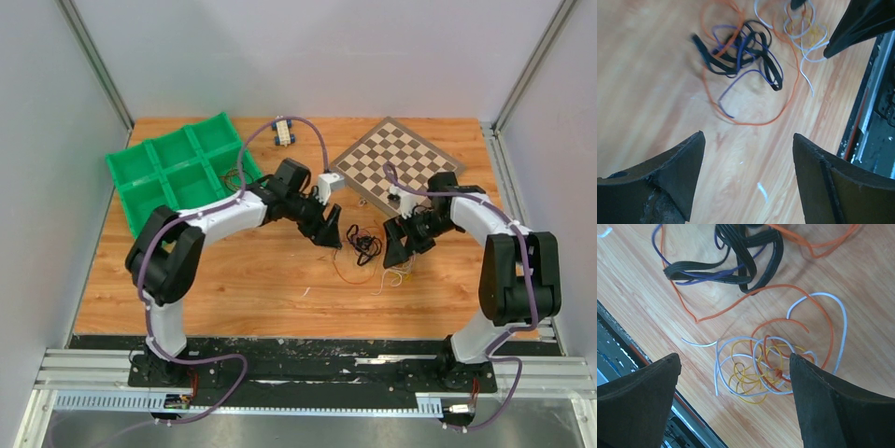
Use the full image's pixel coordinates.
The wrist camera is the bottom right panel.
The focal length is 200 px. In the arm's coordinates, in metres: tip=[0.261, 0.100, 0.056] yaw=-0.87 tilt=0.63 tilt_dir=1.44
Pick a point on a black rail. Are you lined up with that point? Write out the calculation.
Black rail: at (601, 331)
Going straight down, the gripper lands at: (757, 334)
Gap right in the image ≈ -0.286 m
Gap up in the image ≈ -0.052 m
Image right, in the arm's axes = (cos(yaw), sin(yaw)) = (cos(-0.87), sin(-0.87)) = (0.645, -0.764)
Image up, in the arm's axes = (-sin(yaw), cos(yaw)) = (0.764, 0.645)
Move = gap right · image right + gap up · image up = -0.286 · (0.645, -0.764) + (-0.052) · (0.764, 0.645) = (-0.224, 0.185) m
Goal = tip + move = (0.261, 0.100) + (-0.224, 0.185) = (0.037, 0.285) m
Length of the move = √((-0.224)² + 0.185²) = 0.291 m
Lined up (within 0.02 m)? 0.291 ≥ 0.02, so no
